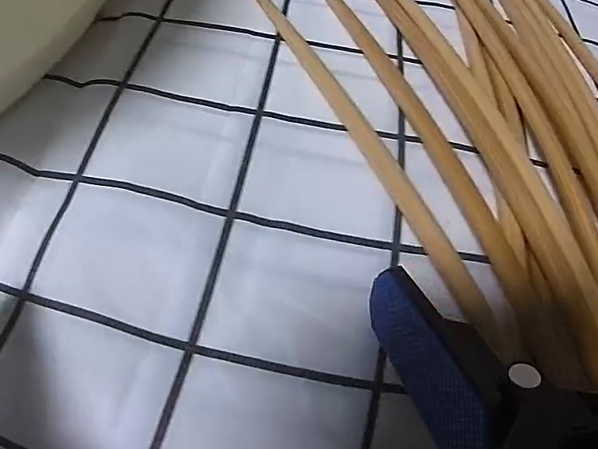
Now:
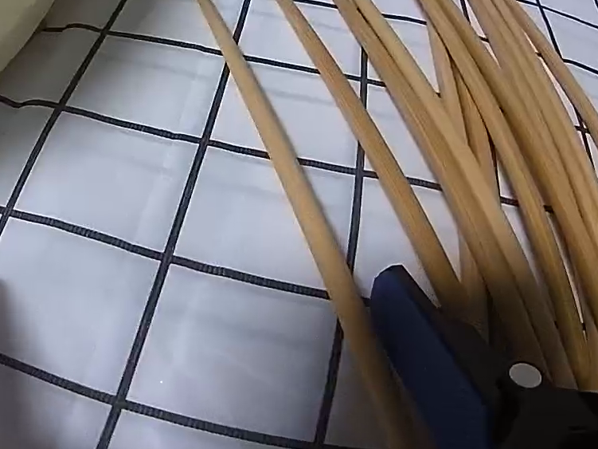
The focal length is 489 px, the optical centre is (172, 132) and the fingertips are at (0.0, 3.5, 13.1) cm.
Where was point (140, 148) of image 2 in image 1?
[200, 119]
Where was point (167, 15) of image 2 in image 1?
[216, 4]
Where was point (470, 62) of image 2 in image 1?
[497, 41]
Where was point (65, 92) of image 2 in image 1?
[126, 72]
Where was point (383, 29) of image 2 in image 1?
[416, 13]
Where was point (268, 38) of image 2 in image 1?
[312, 23]
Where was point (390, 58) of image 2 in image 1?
[425, 38]
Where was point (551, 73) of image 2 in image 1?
[572, 52]
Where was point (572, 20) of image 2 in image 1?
[589, 4]
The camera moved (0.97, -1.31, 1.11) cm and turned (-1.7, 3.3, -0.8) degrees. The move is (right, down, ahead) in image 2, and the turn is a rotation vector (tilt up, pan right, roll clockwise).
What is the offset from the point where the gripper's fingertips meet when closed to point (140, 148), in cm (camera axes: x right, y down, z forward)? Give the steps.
In image 1: (200, 119)
Lens distortion: small
Corrected for the turn = (200, 119) rotated by (1.7, -3.3, 0.8) degrees = (172, 105)
Disparity in y = 105 - 148 = -43 px
Pixels from centre = 105 - 132 = -27 px
Depth = (focal length × move down - pixels from centre × move ahead) / disparity = (489 × (-1.31) - (-27) × 1.11) / (-43) = (-640.59 - (-29.97)) / (-43) = -610.62 / (-43) = 14.2 cm
Right of the camera = (x - centre x) × depth / focal length = (140 - 172) × 14.2 / 489 = -0.9 cm
Down from the camera = (y - centre y) × depth / focal length = (148 - 132) × 14.2 / 489 = 0.5 cm
From the fingertips = (right, down, depth) - fingertips = (-0.9, 0.5, 14.2) - (0.0, 3.5, 13.1) = (-0.9, -3.0, 1.1) cm
Between the fingers? no
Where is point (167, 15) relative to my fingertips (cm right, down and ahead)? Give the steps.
In image 1: (216, 4)
Lens distortion: small
Corrected for the turn = (216, 4) rotated by (1.7, -3.3, 0.8) degrees = (190, -11)
Disparity in y = -11 - 15 = -26 px
Pixels from centre = -11 - 132 = -143 px
Depth = (focal length × move down - pixels from centre × move ahead) / disparity = (489 × (-1.31) - (-143) × 1.11) / (-26) = (-640.59 - (-158.73)) / (-26) = -481.86 / (-26) = 18.5 cm
Right of the camera = (x - centre x) × depth / focal length = (167 - 172) × 18.5 / 489 = -0.2 cm
Down from the camera = (y - centre y) × depth / focal length = (15 - 132) × 18.5 / 489 = -4.4 cm
From the fingertips = (right, down, depth) - fingertips = (-0.2, -4.4, 18.5) - (0.0, 3.5, 13.1) = (-0.2, -7.9, 5.4) cm
Between the fingers? no
